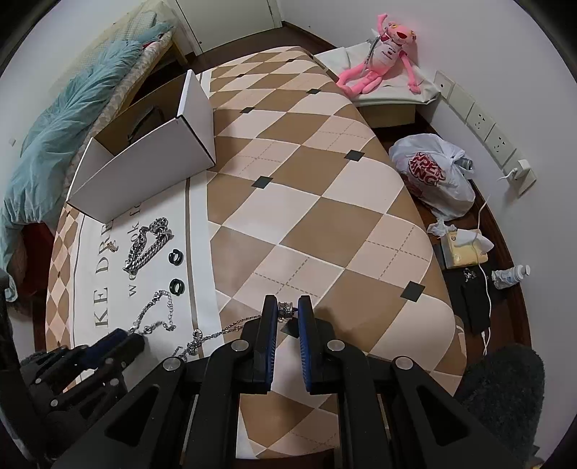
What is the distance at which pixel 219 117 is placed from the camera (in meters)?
0.236

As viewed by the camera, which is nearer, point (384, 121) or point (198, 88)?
point (198, 88)

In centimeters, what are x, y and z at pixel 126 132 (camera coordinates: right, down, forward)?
(-22.5, -15.8, 22.2)

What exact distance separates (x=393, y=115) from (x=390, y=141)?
108 mm

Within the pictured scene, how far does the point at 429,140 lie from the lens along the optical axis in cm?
50.6

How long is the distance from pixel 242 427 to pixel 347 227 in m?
0.170

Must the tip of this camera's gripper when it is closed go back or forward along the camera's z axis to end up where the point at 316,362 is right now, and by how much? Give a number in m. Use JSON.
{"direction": "back", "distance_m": 0.060}

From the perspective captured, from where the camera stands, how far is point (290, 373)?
0.131 metres

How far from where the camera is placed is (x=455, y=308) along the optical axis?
1.499 feet

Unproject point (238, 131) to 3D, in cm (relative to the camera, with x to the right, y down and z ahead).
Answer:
(-5.3, -12.5, 21.7)

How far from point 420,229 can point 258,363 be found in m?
0.144

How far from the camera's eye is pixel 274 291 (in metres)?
0.152

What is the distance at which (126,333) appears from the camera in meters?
0.158

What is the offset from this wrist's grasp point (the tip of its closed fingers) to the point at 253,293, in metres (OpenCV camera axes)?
(-0.025, -0.002, 0.025)

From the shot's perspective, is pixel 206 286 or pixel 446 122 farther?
pixel 446 122

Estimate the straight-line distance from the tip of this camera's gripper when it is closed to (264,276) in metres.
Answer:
0.035

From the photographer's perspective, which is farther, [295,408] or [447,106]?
[447,106]

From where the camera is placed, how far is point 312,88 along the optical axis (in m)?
0.223

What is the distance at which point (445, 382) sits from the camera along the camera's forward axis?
0.104 meters

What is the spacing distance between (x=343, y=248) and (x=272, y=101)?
0.199 m

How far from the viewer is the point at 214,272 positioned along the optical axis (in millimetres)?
165

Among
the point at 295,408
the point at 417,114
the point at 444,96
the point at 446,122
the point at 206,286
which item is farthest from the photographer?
the point at 417,114

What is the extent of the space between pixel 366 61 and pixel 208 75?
1.880 feet

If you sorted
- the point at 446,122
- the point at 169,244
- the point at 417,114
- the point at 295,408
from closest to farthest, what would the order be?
the point at 295,408
the point at 169,244
the point at 446,122
the point at 417,114

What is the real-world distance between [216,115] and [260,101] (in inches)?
2.28

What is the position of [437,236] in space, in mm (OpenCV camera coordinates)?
(438, -27, 540)

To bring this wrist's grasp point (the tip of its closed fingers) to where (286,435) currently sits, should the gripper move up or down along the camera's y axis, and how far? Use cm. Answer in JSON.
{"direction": "down", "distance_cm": 9.7}
